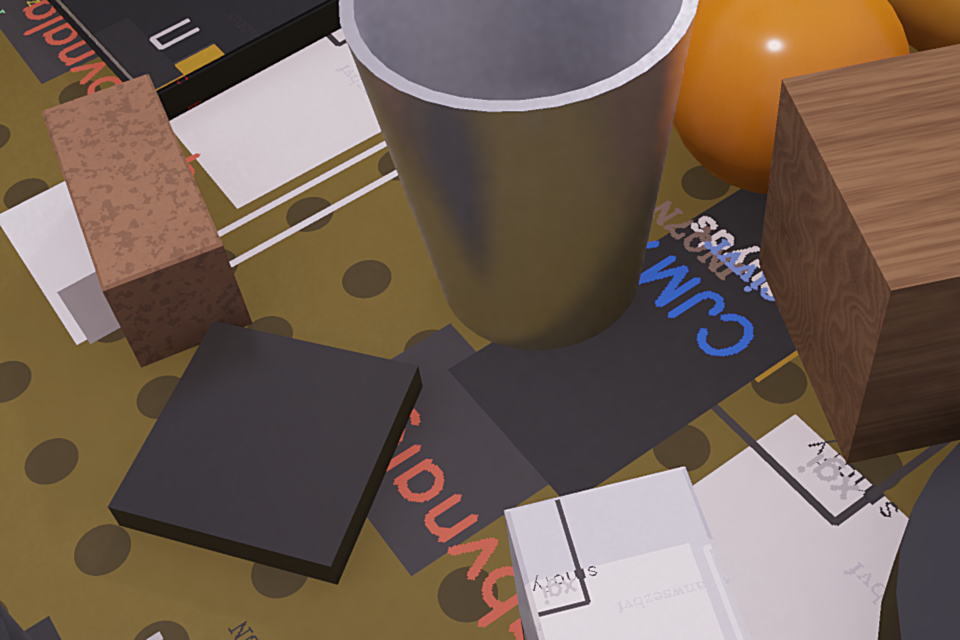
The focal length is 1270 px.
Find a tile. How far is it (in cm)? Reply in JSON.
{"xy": [270, 450], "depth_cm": 29.5}
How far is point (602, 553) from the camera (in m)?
0.191
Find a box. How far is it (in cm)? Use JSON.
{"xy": [144, 220], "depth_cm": 31.3}
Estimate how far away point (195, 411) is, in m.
0.304
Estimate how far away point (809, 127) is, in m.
0.269
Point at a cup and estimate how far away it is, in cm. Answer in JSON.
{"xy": [530, 170], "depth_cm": 25.5}
